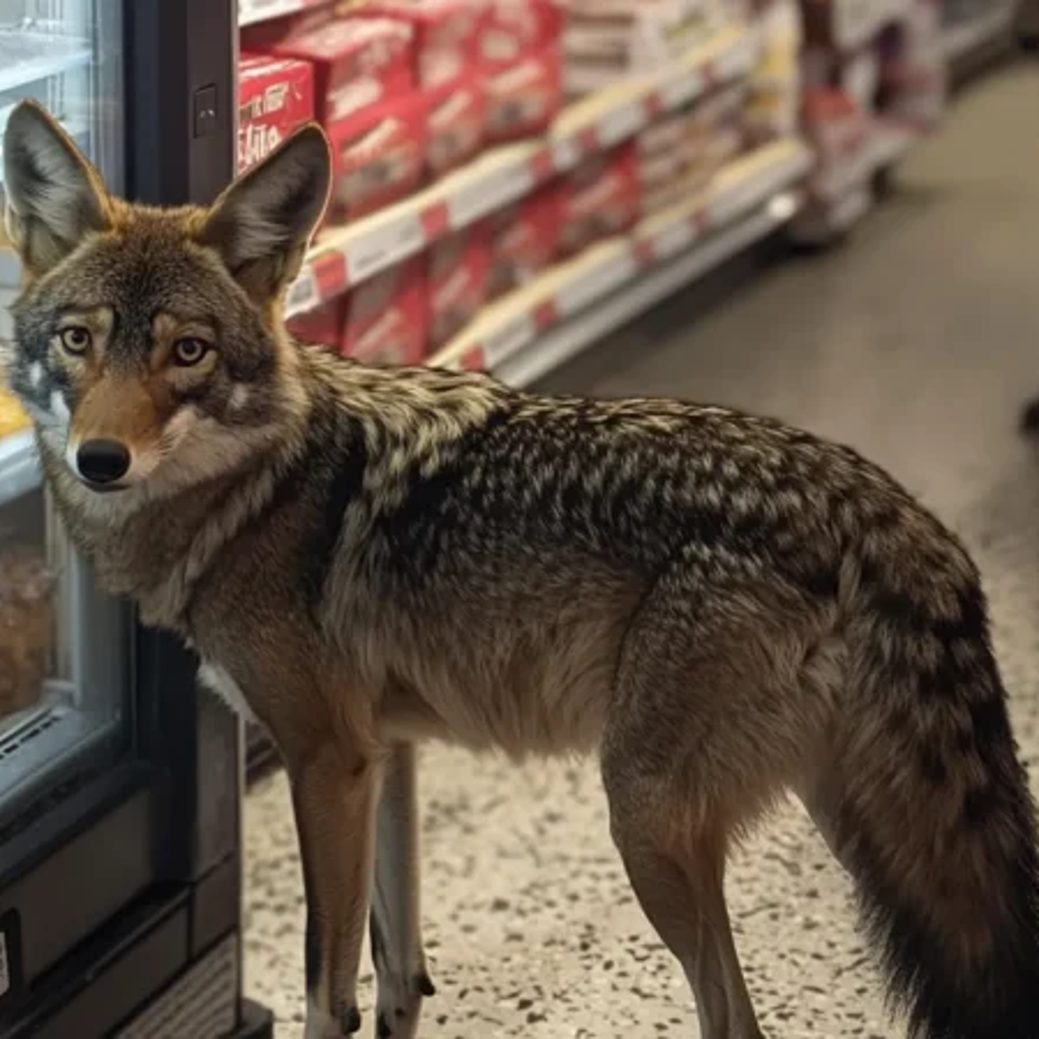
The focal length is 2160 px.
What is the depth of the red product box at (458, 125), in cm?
398.4
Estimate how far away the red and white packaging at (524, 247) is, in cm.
455.9
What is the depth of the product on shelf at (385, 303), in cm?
384.6
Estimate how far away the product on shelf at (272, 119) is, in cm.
292.8
